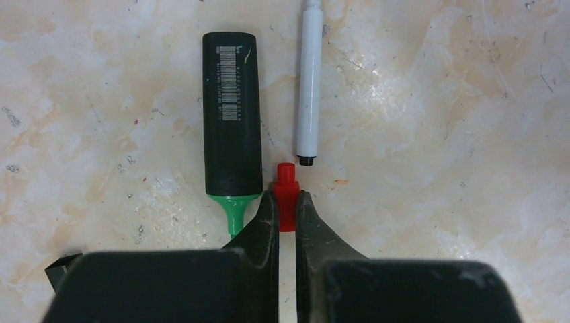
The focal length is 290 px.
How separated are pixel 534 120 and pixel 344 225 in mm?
115

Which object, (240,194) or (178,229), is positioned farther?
(178,229)

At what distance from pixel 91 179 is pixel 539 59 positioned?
0.236 m

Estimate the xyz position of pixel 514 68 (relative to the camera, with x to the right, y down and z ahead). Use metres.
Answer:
(0.114, -0.047, 0.146)

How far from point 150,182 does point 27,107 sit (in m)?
0.067

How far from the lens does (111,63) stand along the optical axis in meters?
0.136

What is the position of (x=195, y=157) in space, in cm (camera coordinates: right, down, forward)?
(-4.8, -0.2, 14.7)

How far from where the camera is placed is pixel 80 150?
14.4 cm

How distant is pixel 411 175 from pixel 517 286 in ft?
0.330

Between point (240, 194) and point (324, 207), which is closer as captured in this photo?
point (240, 194)

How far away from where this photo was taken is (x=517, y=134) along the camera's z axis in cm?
15.4

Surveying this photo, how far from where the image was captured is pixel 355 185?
0.155 metres

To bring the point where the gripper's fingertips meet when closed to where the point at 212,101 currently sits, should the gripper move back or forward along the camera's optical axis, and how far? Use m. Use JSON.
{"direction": "back", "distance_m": 0.021}

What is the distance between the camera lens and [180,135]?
145 millimetres

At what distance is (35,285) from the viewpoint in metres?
0.157

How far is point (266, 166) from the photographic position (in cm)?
15.0

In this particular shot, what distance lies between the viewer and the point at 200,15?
0.439 ft

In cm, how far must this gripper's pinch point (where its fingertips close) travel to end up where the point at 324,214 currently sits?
2.3

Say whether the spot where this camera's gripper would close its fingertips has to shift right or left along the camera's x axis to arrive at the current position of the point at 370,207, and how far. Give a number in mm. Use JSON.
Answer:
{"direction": "right", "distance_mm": 44}

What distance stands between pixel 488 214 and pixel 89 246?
22.0 centimetres

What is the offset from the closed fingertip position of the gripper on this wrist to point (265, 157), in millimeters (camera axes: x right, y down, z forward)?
(-13, -21, 0)

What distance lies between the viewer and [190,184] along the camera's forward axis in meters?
0.150

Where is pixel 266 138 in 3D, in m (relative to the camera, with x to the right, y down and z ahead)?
(-0.012, -0.011, 0.147)

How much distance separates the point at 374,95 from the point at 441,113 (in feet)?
0.121
